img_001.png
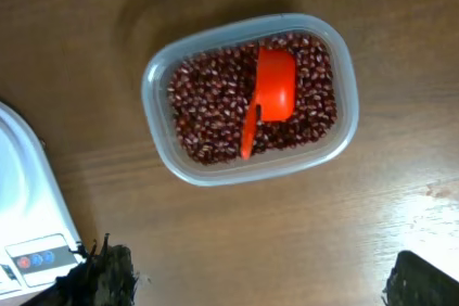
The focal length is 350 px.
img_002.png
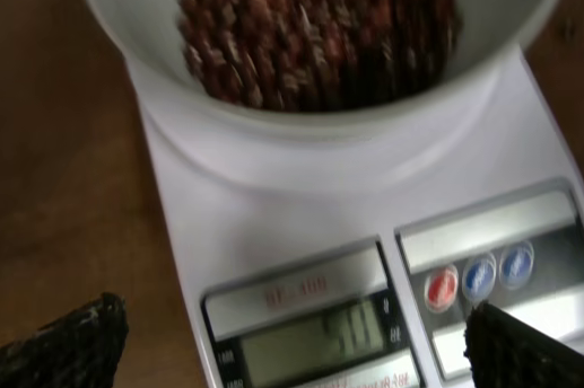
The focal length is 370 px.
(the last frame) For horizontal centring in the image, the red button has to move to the left.
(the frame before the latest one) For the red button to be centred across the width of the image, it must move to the right.
